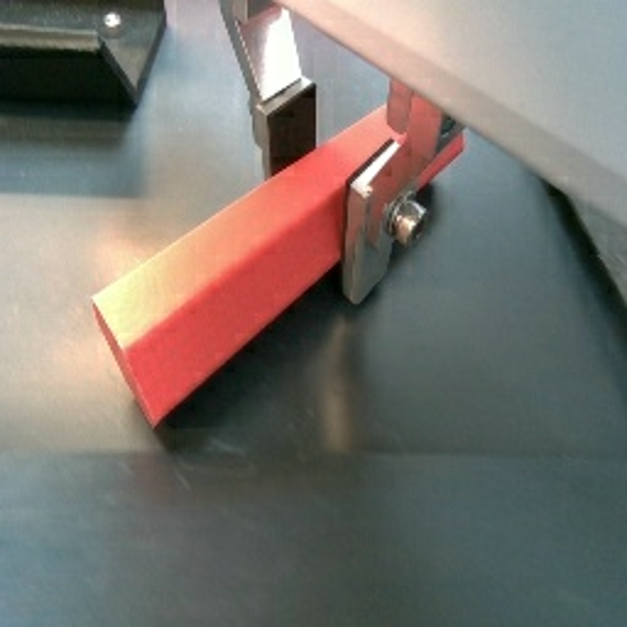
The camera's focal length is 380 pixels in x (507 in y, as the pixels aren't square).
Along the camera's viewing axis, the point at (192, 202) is 164 millimetres out.
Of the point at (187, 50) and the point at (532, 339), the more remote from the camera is the point at (187, 50).
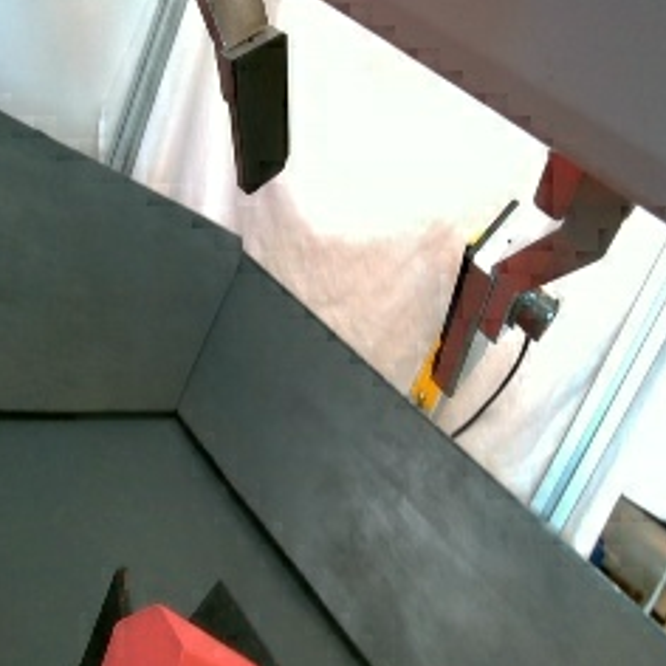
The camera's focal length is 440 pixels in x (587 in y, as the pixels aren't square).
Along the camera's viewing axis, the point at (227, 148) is 830 millimetres out.
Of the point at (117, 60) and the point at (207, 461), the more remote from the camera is the point at (117, 60).
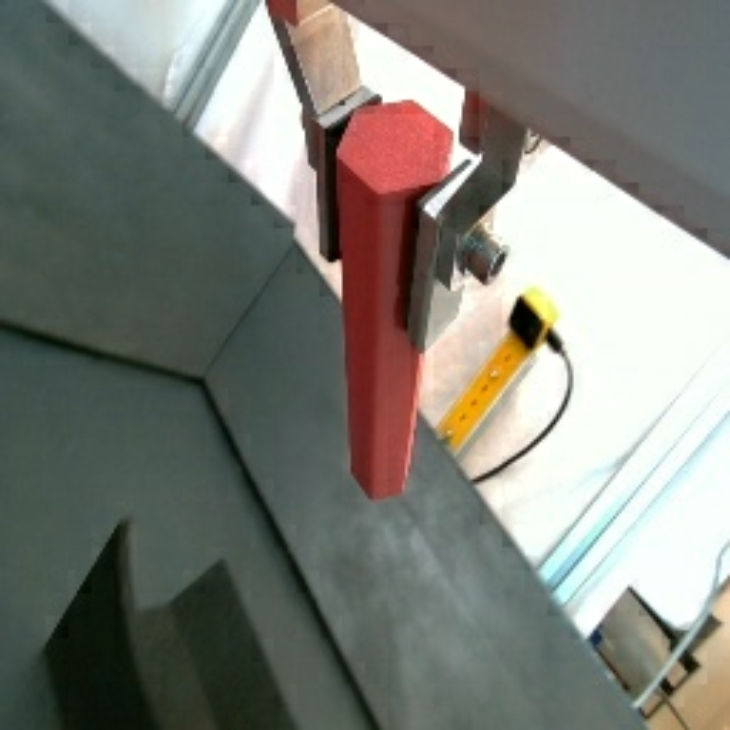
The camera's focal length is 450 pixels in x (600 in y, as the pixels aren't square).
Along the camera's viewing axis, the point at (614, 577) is 489 millimetres out.
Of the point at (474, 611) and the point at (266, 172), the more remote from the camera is the point at (266, 172).
